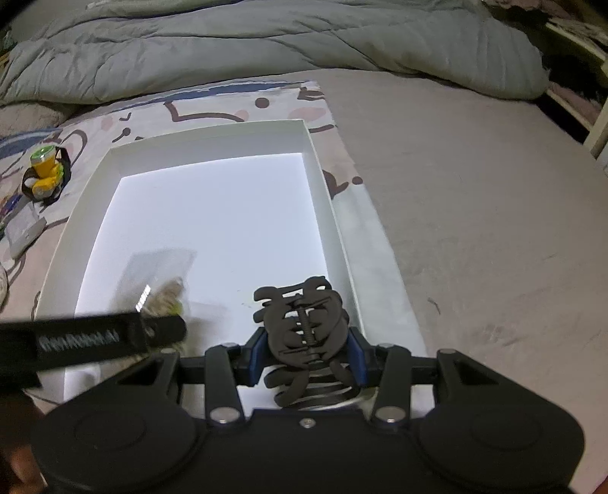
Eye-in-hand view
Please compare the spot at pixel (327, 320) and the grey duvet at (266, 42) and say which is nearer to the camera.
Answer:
spot at pixel (327, 320)
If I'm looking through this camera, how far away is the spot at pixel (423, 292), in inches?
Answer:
10.4
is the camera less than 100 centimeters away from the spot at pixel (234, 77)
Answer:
Yes
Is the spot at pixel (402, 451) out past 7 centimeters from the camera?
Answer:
No
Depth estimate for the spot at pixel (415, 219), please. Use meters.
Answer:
0.318
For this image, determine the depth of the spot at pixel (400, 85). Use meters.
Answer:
0.565
